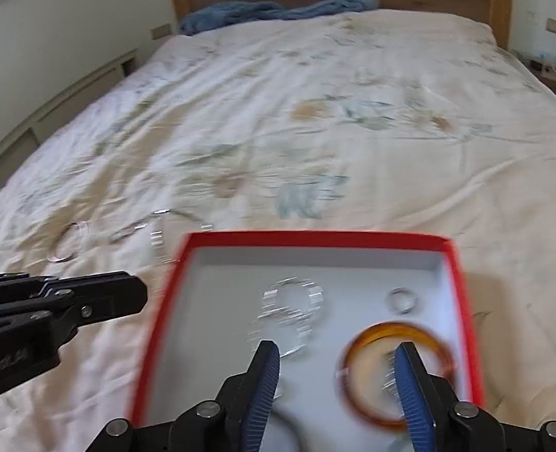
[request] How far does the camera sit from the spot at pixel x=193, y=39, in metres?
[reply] Roughly 1.285 metres from the viewpoint.
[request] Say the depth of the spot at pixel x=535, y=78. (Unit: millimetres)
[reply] About 757 millimetres.
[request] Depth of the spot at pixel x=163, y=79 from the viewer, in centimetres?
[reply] I'd say 98.2 centimetres.
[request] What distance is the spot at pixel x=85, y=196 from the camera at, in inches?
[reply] About 16.8 inches from the camera.
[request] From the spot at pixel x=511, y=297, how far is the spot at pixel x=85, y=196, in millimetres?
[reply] Close to 544 millimetres.
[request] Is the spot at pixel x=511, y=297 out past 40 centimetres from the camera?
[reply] nope
